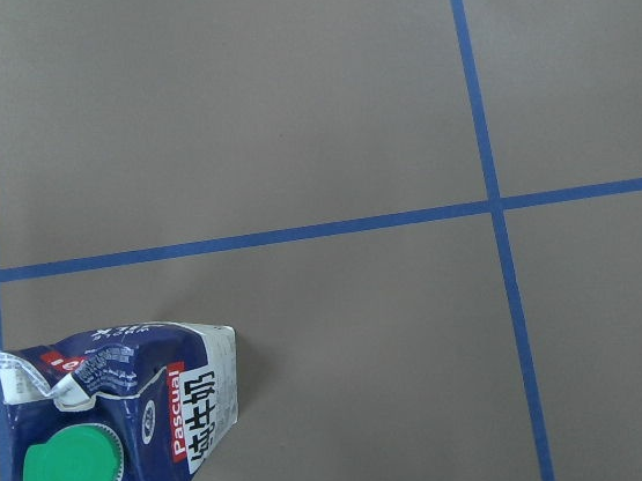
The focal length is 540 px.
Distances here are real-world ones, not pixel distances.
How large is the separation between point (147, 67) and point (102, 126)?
6.1 centimetres

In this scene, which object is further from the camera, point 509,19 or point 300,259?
point 509,19

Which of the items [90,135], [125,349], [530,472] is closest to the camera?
[125,349]

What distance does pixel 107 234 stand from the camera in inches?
16.68

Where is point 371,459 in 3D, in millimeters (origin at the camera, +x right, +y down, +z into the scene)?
(39, 166, 406)

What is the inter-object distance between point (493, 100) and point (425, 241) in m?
0.13

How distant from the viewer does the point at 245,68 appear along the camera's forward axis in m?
0.44

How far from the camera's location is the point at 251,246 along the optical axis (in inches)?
16.75

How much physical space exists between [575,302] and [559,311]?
0.050ft

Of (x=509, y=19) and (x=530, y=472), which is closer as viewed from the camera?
(x=530, y=472)

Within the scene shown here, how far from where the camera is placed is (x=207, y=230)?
16.78 inches

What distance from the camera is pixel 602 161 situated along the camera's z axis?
44.1 centimetres

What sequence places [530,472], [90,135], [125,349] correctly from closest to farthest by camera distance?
[125,349] < [530,472] < [90,135]

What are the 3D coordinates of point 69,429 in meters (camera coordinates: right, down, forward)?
(-0.101, 0.076, 0.215)

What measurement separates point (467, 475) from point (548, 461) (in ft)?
0.21

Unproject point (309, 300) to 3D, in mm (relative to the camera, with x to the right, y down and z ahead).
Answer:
(-9, 47, 421)

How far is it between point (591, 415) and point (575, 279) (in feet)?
0.35

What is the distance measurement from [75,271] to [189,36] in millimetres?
211

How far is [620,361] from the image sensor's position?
16.54 inches

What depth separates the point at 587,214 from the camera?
435 millimetres

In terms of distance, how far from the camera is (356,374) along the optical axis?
41.4cm

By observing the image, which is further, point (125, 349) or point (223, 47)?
point (223, 47)

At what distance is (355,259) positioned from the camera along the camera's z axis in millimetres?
426
